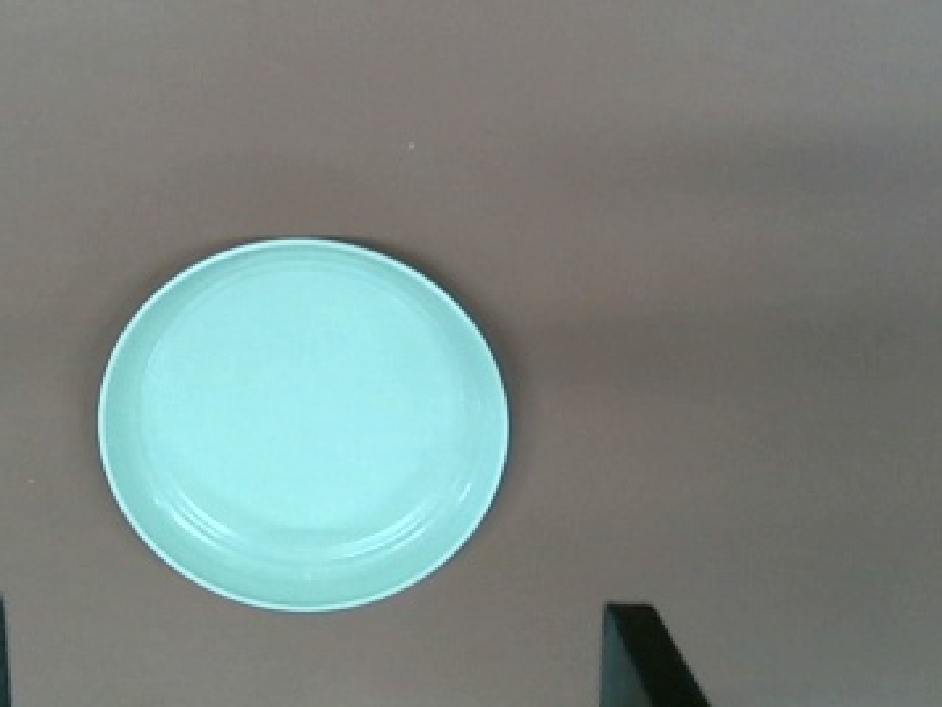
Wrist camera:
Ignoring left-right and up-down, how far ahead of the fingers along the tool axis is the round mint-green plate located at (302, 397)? About 346 millimeters.
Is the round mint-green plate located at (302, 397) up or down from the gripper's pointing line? The gripper should go down.
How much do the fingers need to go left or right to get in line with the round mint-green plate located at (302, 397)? It's 26 millimeters to the left.
